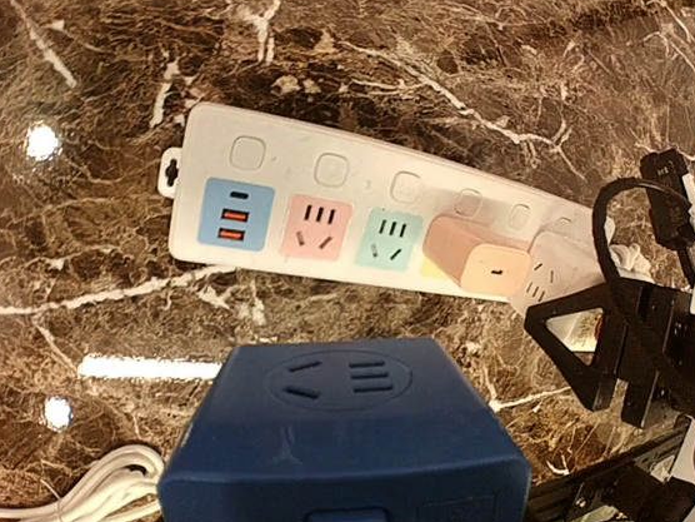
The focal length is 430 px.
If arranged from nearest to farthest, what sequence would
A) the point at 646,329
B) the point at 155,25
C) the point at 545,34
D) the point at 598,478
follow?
the point at 646,329 → the point at 155,25 → the point at 545,34 → the point at 598,478

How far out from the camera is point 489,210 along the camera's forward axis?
0.258 meters

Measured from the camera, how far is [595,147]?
322 mm

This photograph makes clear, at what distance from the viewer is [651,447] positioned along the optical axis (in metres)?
0.470

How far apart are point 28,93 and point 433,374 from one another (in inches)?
9.91

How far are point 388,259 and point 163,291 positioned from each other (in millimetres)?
132

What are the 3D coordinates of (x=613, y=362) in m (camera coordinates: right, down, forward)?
(0.134, 0.050, 0.184)

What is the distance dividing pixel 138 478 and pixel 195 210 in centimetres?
17.1

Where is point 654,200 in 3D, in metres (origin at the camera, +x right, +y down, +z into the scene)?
(0.166, -0.033, 0.190)

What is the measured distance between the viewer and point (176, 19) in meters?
0.205

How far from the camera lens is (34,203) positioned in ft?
0.648

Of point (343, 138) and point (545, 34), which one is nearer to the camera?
point (343, 138)

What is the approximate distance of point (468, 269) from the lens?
0.215 m

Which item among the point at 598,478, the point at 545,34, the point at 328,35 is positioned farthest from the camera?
the point at 598,478

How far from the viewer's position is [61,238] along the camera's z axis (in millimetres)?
207

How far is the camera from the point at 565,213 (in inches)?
11.06

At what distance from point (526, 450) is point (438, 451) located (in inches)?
14.80

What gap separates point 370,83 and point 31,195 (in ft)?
0.699

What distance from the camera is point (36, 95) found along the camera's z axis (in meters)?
0.186

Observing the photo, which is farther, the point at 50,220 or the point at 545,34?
the point at 545,34

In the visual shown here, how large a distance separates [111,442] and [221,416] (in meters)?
0.229

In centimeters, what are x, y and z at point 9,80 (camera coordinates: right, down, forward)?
(-19.4, -10.5, 17.8)

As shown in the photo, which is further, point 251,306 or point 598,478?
point 598,478
